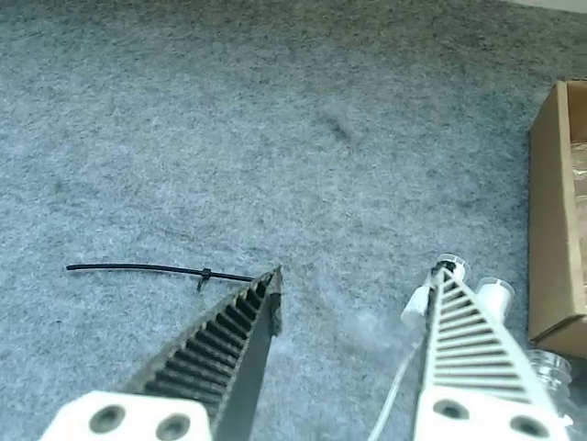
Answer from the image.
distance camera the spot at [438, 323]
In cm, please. 10 centimetres
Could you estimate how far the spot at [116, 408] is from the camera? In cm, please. 8 centimetres
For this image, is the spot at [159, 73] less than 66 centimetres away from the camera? yes
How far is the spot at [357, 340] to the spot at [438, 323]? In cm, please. 11 centimetres
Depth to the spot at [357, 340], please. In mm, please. 203 millimetres
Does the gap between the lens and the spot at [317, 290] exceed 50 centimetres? no
